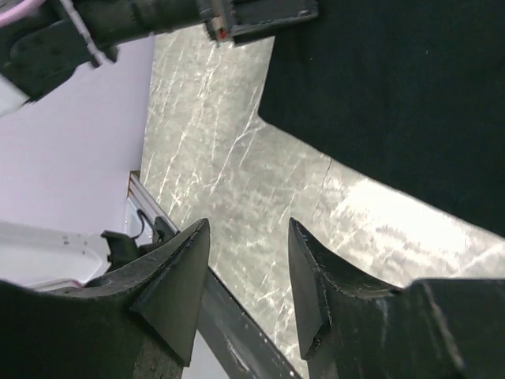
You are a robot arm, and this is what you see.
For alignment with the cloth at column 390, row 84, the direction of travel is right.
The cloth at column 390, row 84 lies ahead of the gripper tips, along the gripper axis, by 0.149 metres.
